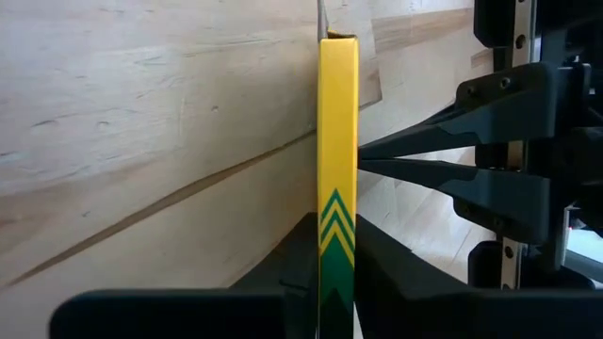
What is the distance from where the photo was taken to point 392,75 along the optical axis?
0.183 meters

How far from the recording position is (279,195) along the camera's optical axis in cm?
12.2

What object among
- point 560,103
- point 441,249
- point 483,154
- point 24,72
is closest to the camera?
point 24,72

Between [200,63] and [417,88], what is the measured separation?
0.536ft

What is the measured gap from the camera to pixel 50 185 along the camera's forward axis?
69 millimetres

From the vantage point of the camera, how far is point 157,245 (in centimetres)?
8.8

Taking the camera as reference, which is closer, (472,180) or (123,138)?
(123,138)

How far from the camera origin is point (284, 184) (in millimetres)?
123

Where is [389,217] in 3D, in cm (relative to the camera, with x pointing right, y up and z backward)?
(5.4, -2.9, -19.1)

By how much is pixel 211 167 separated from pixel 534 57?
0.148m

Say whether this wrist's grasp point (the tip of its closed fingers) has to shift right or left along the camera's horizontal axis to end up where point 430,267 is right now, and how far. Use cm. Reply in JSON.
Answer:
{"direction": "right", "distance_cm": 1.8}

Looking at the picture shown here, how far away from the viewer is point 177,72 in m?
0.088

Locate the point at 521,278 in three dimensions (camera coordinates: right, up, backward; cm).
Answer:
(10.6, -5.2, -14.8)

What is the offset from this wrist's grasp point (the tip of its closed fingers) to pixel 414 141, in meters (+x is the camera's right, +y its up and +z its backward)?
(0.038, 0.032, -0.024)

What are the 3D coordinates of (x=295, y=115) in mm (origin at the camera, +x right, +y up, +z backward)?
(-4, 23, -125)

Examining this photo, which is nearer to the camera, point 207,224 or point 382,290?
point 382,290

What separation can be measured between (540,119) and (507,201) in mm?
35

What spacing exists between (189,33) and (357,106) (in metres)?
0.056

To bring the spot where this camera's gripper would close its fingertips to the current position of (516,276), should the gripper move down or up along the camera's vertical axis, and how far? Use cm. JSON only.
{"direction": "down", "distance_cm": 3.2}

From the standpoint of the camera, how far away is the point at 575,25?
13.0 cm

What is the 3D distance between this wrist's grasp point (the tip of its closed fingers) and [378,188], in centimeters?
7.8

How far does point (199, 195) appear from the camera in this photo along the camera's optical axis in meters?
0.096

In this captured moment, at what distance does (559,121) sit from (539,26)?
46 millimetres

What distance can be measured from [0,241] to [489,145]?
17.9cm

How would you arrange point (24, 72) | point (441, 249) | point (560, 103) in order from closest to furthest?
point (24, 72), point (560, 103), point (441, 249)

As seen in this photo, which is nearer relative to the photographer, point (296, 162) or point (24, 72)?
point (24, 72)

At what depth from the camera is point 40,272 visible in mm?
69
